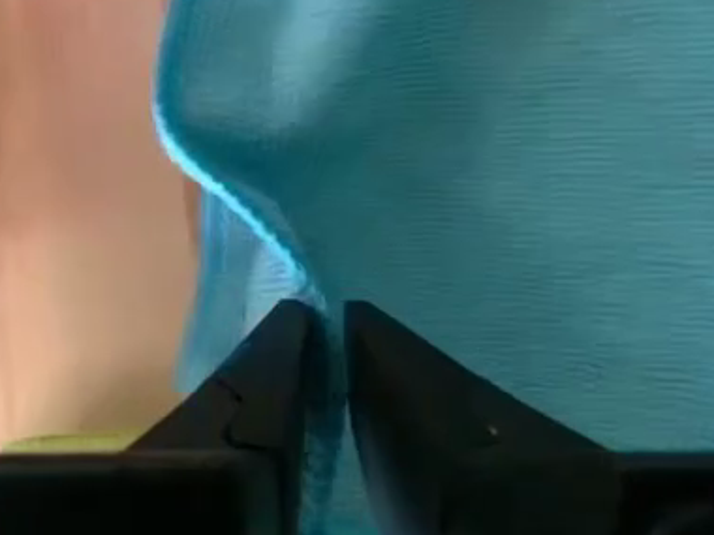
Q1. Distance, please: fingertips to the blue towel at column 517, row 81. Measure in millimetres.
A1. 59

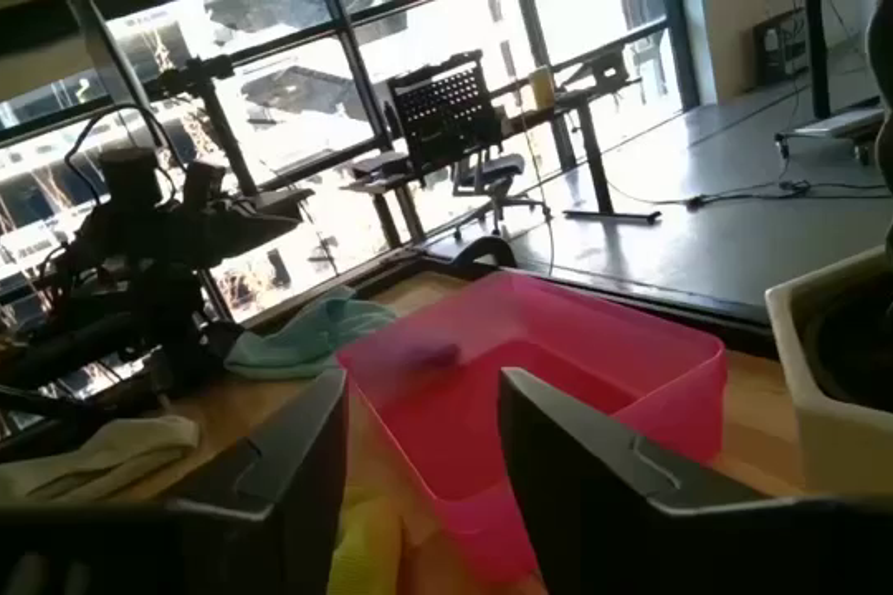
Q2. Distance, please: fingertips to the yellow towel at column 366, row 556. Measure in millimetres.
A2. 247

